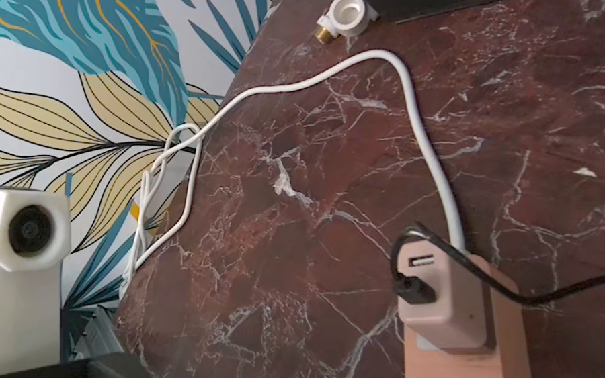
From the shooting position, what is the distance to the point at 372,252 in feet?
1.232

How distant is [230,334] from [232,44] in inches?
18.41

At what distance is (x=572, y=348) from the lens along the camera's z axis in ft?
0.896

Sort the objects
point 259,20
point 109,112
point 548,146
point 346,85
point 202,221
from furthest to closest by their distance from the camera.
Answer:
point 259,20
point 109,112
point 202,221
point 346,85
point 548,146

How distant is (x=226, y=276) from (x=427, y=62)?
26.9cm

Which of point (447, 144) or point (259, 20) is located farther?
point (259, 20)

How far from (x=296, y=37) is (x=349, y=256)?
320 mm

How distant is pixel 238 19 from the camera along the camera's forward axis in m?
0.739

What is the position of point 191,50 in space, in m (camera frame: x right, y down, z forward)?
(-0.175, -0.206, 0.694)

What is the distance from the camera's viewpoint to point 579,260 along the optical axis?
0.289m

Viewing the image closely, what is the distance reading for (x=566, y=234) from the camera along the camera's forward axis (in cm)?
29.8

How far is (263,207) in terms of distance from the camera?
19.40 inches

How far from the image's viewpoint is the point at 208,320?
1.538 ft

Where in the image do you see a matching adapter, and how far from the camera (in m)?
(444,307), 0.235 m

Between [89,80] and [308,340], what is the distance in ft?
1.509

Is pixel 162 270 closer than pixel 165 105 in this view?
Yes

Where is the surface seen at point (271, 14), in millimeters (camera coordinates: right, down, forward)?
(-49, -246, 686)

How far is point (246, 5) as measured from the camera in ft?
2.443
